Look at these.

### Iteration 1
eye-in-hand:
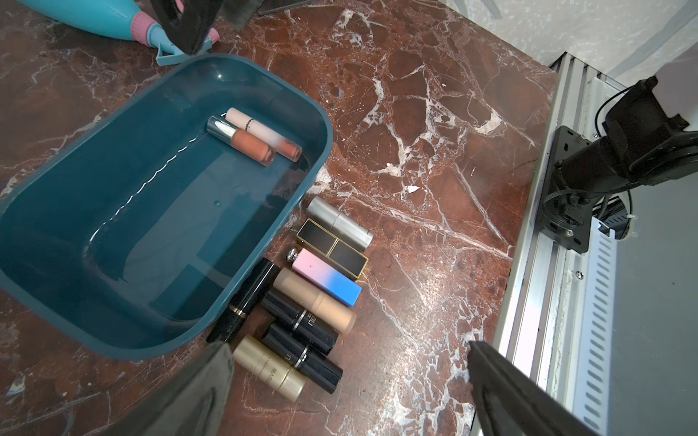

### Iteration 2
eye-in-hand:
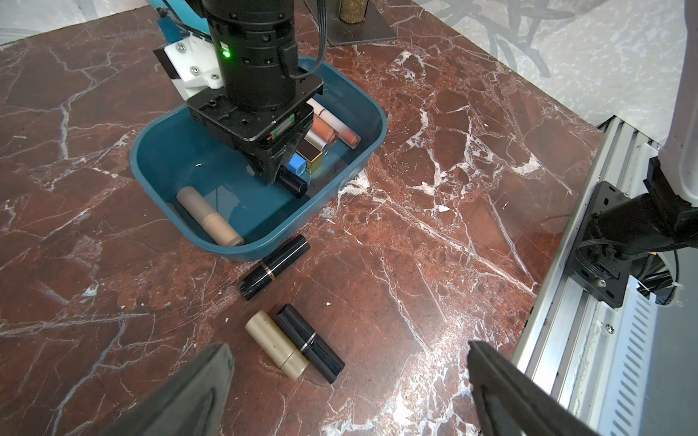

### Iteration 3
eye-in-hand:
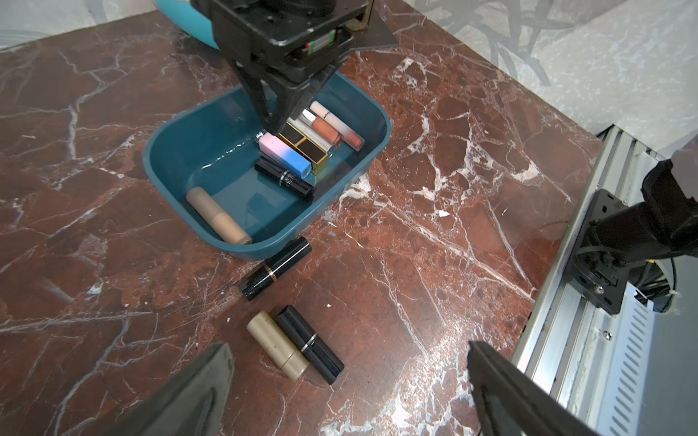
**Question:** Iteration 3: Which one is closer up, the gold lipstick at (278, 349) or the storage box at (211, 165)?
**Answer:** the gold lipstick

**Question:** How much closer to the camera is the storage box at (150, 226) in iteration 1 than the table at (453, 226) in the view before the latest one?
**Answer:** 8.6 cm

